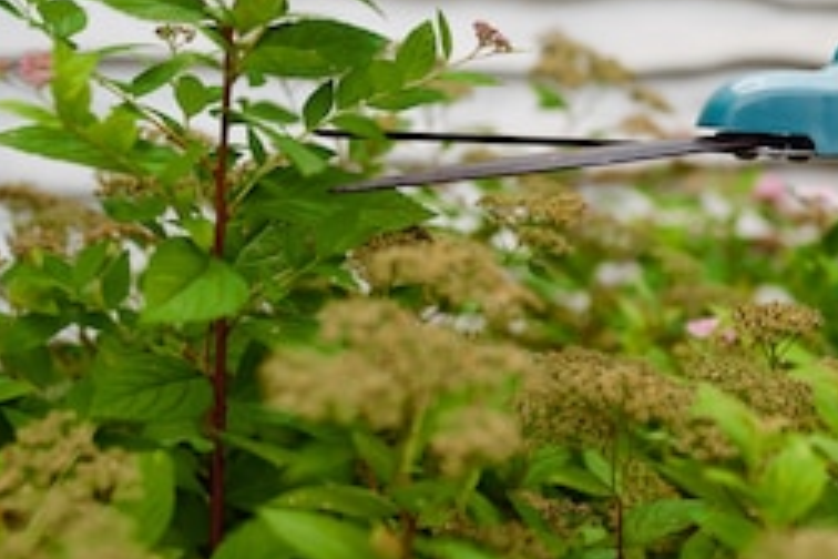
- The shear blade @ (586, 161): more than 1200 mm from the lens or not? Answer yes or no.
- No.
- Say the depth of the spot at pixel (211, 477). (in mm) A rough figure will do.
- Approximately 665 mm.
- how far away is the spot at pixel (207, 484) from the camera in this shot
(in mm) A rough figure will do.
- Somewhere near 683 mm.
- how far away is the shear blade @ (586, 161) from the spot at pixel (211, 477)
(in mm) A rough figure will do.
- Approximately 145 mm.
